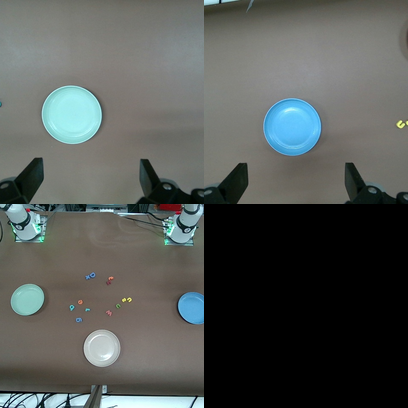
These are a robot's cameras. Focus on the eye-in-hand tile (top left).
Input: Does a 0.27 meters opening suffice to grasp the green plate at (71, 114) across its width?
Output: yes
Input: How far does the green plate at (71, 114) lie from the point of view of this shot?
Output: The range from the camera to the green plate at (71, 114) is 56.6 centimeters.
